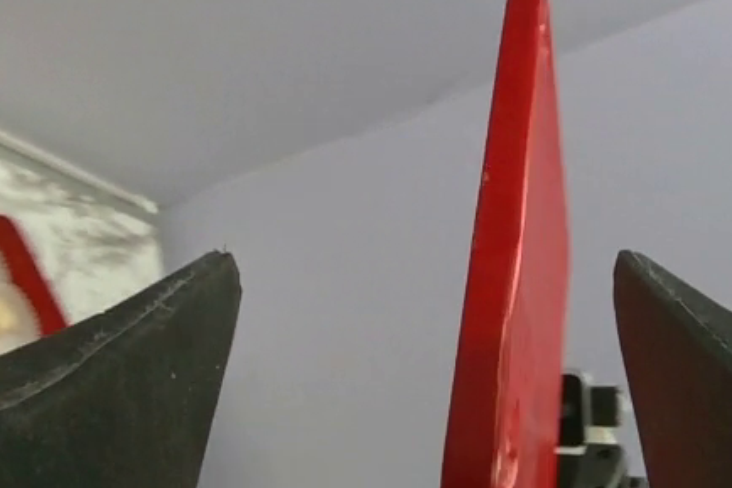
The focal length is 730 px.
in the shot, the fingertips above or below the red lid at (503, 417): Above
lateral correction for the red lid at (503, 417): Right
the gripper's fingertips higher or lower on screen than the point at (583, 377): Higher
